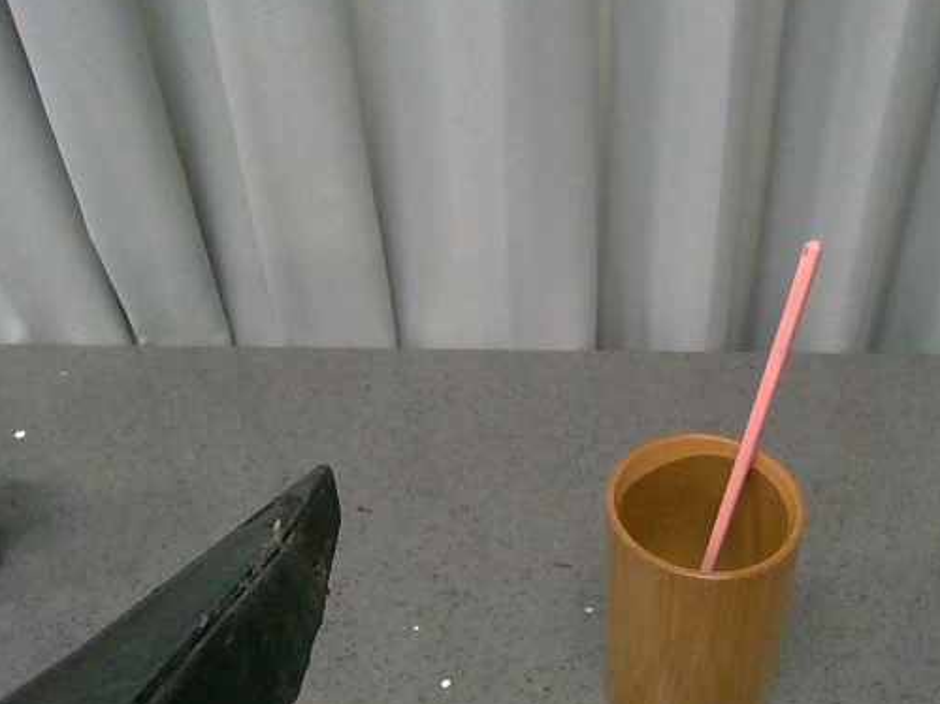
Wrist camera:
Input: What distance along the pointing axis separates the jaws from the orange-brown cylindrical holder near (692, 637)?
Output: Roughly 4.5 inches ahead of the tips.
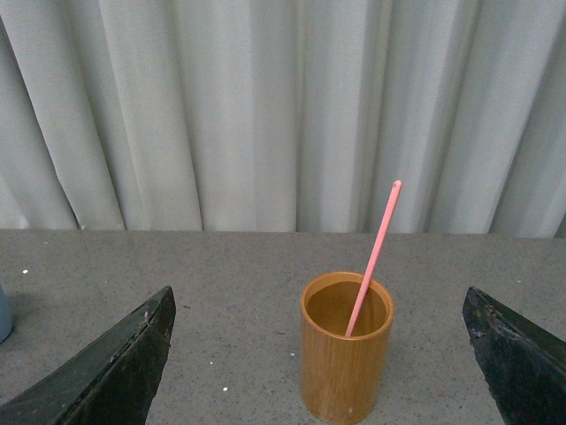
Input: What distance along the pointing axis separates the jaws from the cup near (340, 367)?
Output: Roughly 4.5 inches ahead of the tips.
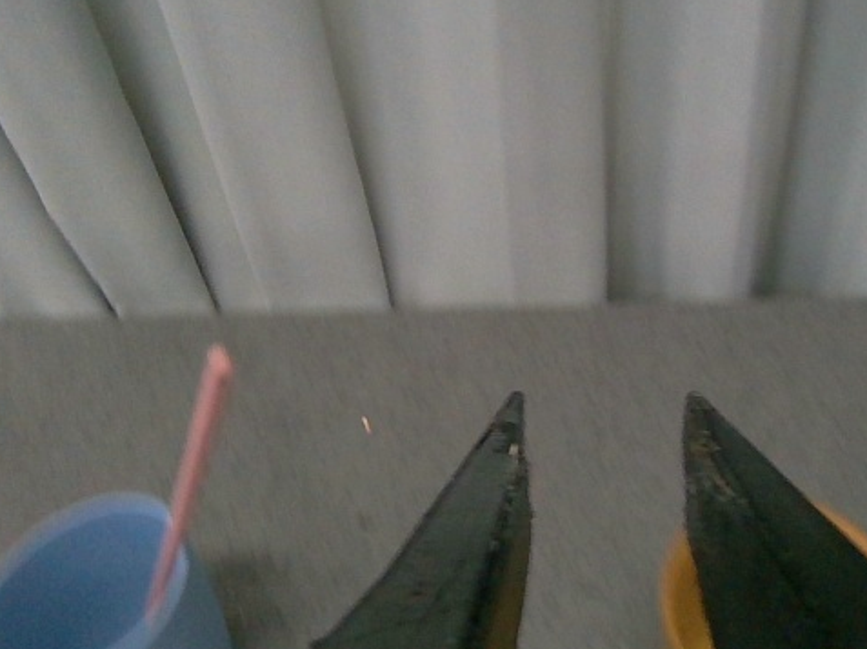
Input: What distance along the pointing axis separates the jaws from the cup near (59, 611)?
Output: Roughly 4.5 inches ahead of the tips.
